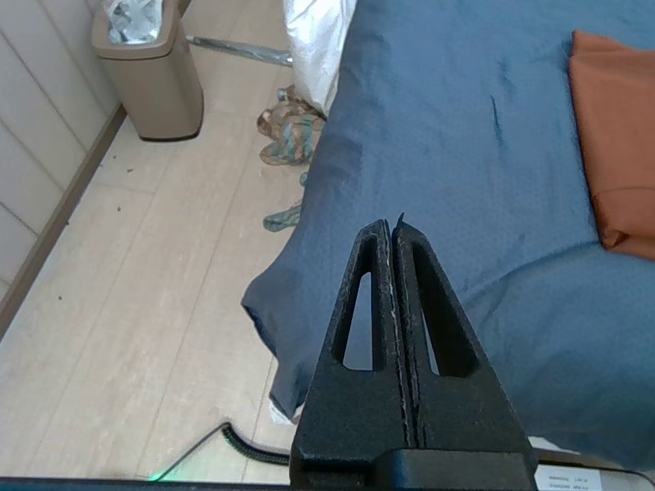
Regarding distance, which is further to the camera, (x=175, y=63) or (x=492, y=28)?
(x=175, y=63)

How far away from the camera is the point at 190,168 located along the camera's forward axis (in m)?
1.394

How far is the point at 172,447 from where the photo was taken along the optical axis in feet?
3.269

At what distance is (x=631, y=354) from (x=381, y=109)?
359mm

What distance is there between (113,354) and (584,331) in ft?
3.458

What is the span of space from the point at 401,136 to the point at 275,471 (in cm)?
81.5

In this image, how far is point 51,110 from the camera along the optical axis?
1.148m

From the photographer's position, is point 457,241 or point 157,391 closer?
point 457,241

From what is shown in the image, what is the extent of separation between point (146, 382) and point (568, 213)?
990 mm

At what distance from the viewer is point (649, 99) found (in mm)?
497

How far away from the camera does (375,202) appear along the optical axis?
1.485ft

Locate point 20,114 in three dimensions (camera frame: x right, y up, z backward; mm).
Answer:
(-706, 302, -1058)

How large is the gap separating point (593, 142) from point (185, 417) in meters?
0.975

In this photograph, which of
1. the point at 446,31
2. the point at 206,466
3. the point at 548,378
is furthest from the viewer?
the point at 206,466

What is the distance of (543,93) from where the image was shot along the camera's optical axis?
0.510m

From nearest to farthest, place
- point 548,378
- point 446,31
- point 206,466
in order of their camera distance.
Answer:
1. point 548,378
2. point 446,31
3. point 206,466

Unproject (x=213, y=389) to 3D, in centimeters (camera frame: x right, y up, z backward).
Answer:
(-26.9, -34.2, -105.9)

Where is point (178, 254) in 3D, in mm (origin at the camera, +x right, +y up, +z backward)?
(-407, -26, -1240)

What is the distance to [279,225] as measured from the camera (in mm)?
1281

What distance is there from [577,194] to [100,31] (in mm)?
1219

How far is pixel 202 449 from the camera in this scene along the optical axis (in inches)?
39.44

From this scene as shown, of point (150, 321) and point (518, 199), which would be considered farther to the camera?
point (150, 321)

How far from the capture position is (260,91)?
1568 mm
